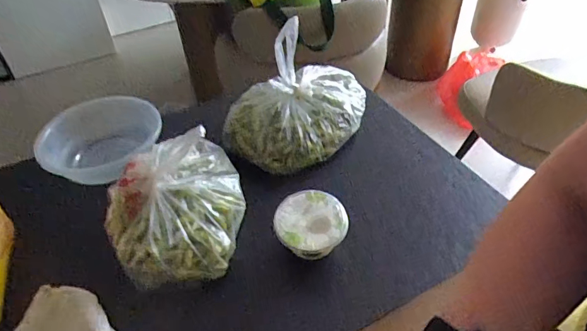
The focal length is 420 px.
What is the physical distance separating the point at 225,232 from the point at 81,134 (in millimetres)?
456

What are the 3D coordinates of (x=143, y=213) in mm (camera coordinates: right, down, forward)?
(-199, 64, 563)

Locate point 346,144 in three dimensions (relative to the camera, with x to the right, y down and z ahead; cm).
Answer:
(9.1, -3.6, 72.4)

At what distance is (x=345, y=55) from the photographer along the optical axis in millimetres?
1215

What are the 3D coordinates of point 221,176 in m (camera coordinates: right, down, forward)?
(-0.104, 0.016, 0.610)

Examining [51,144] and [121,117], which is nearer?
[51,144]

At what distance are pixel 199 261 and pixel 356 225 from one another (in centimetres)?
23.1

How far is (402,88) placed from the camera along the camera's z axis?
2006 millimetres

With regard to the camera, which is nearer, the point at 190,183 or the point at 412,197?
the point at 190,183

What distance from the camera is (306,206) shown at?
0.564 m

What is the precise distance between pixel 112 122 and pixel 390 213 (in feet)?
1.816

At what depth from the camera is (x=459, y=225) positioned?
60.4cm

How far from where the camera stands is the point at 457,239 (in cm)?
59.3

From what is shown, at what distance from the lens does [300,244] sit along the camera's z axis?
528 millimetres

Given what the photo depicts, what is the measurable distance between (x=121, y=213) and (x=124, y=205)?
11mm

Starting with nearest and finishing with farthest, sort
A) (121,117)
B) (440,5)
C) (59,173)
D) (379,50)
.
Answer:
(59,173), (121,117), (379,50), (440,5)

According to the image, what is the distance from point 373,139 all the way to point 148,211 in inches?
15.08

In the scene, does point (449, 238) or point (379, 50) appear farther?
point (379, 50)

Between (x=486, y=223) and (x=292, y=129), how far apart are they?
1.040ft

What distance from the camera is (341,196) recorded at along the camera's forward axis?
651 millimetres

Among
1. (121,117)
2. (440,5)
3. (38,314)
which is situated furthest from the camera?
(440,5)

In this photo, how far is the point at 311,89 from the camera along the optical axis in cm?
70.7

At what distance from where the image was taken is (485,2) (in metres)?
2.268
